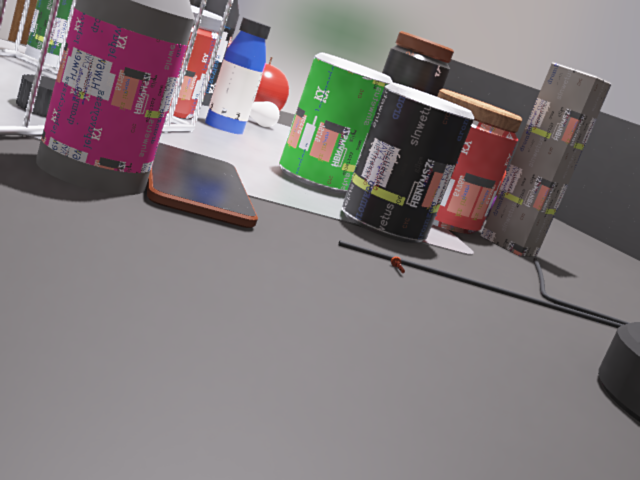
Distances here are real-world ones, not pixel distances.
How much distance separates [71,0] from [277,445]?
26.03 inches

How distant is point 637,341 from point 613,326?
0.554 ft

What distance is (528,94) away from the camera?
1.159 meters

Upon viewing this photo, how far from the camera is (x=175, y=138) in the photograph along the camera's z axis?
0.710 m

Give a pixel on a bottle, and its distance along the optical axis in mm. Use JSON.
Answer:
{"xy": [239, 78], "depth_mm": 814}

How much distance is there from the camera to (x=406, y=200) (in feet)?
2.015

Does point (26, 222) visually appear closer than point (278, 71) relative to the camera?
Yes

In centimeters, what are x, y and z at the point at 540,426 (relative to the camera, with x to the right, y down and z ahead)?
(10.3, 8.7, 37.6)

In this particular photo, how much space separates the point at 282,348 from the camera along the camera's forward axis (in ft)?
1.182

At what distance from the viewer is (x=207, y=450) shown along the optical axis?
0.262m

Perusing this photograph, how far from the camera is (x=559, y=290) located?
0.662 meters

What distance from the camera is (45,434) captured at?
24.1 centimetres

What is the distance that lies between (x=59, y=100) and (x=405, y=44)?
0.437 metres

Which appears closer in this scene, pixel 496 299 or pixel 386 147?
pixel 496 299

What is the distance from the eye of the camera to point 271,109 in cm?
93.1

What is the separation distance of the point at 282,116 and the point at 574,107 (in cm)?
48.3

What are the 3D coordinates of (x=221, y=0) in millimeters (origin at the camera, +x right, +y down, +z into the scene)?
(-111, -270, 908)

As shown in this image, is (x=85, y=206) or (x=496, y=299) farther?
(x=496, y=299)
